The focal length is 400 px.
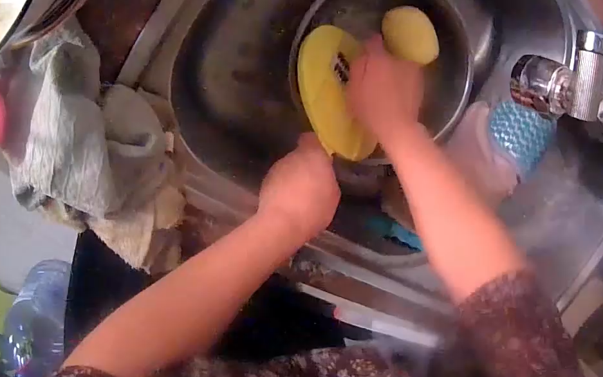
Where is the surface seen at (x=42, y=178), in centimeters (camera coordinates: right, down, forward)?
(-19.0, -0.6, 24.5)

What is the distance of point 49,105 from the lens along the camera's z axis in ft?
0.726

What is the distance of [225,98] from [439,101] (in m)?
0.278

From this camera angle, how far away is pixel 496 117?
44.1cm

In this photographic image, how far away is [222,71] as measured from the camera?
0.455 meters

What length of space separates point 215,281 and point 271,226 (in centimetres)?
6.4

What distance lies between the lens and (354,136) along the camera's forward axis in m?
0.449

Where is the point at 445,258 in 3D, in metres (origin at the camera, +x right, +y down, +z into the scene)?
(0.129, 0.064, 0.336)

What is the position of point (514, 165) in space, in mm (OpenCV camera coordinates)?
(252, -26, 421)

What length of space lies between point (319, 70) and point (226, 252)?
22.0 cm

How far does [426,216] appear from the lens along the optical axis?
356mm

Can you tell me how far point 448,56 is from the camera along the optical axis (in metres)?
0.478

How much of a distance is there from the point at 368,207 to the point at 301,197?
0.201 m

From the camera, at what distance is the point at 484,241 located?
1.066 ft

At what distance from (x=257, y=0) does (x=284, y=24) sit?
5.0 centimetres

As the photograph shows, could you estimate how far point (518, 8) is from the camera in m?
0.474

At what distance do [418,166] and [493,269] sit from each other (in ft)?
0.410

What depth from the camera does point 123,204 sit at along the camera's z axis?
0.954 ft
